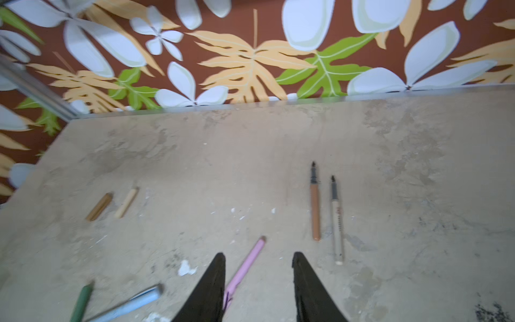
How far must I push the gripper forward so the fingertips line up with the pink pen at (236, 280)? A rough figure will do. I'd say 4 in.
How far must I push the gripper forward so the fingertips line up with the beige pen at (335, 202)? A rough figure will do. I'd say 6 in.
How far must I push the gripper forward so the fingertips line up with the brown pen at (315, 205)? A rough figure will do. I'd say 6 in.
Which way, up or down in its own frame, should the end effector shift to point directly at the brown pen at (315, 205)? It's down in the gripper's frame.
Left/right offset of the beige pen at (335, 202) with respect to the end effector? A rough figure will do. 5 in right, roughly.
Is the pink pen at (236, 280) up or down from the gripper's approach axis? Shift down.
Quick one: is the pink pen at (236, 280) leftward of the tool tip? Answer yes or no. Yes.
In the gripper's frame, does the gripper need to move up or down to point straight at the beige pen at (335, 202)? Shift down.
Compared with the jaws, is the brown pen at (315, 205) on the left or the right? Looks like right.
